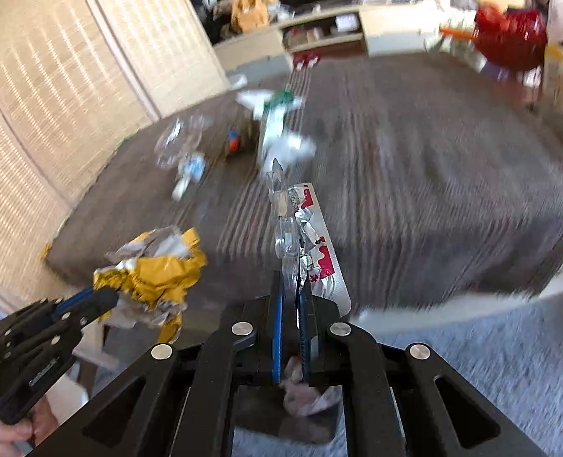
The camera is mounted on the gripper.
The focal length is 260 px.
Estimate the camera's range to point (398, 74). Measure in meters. About 0.38m
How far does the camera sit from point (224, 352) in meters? About 0.07m
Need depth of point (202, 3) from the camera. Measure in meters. About 1.33m
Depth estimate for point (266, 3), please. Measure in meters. About 1.22m
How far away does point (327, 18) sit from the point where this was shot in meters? About 1.20m
